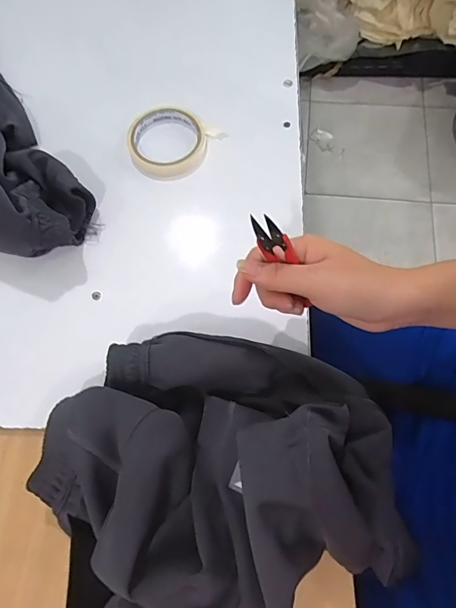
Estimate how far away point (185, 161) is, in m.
0.474
